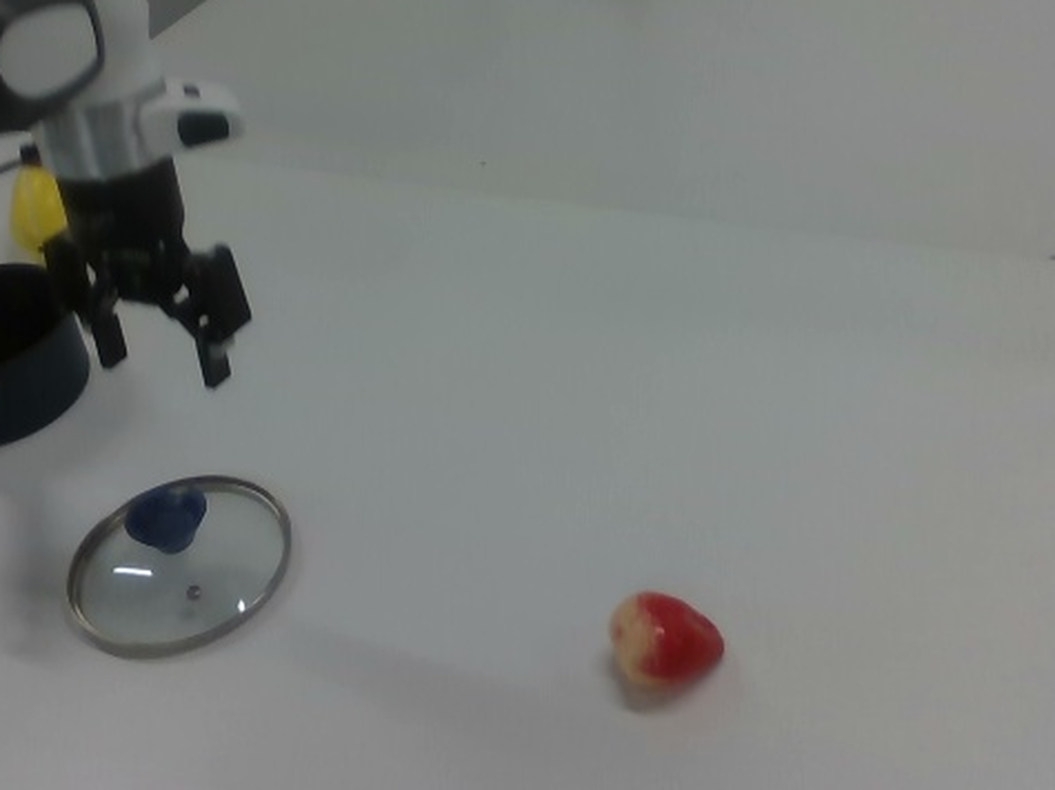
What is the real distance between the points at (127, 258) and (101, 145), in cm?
9.9
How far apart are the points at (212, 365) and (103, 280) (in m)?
0.092
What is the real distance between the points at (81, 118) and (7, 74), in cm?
9.4
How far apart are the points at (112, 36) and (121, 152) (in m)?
0.071
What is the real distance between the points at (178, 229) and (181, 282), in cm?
4.1
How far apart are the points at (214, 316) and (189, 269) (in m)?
0.034
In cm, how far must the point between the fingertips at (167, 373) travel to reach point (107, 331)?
5.2
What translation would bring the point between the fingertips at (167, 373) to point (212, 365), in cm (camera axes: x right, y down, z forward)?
3.7, -0.9, -3.7
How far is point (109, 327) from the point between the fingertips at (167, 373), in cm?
5.3
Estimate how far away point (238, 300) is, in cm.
88.7
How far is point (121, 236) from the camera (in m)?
0.853
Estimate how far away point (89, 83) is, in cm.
79.9
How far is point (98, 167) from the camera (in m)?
0.825
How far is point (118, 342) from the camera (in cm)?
96.1
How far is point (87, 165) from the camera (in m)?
0.823
